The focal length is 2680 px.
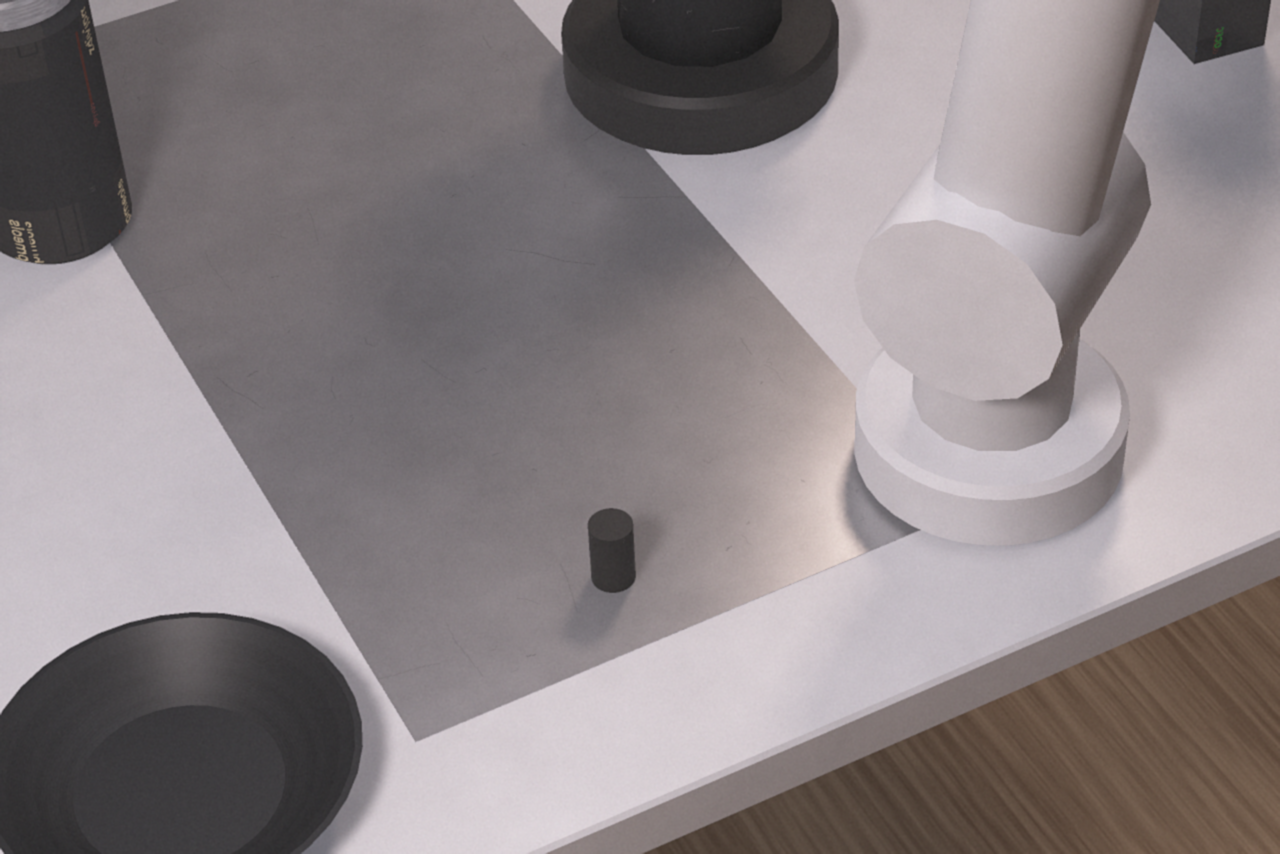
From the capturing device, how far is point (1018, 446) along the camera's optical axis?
3.659ft

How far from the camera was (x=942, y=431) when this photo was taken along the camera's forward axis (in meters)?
1.12

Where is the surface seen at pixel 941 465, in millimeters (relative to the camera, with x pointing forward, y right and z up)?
(1112, 125, -16)

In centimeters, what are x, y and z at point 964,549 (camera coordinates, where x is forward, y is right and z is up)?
(112.6, 13.6, -5.1)

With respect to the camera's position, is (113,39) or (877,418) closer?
(877,418)

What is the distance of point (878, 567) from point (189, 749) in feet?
0.96

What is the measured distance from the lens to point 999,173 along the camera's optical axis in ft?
3.33

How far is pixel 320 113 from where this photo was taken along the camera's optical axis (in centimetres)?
136.1

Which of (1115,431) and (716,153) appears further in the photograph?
(716,153)

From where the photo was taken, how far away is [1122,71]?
3.225ft

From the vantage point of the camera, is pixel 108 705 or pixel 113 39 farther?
pixel 113 39

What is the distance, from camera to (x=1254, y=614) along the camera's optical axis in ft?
6.42

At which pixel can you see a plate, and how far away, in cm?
[178,742], 105.9 cm

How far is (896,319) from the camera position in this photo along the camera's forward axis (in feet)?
3.51

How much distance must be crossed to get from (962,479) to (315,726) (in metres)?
0.28

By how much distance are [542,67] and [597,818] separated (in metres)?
0.49

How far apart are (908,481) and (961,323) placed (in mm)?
89

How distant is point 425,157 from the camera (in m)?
1.33
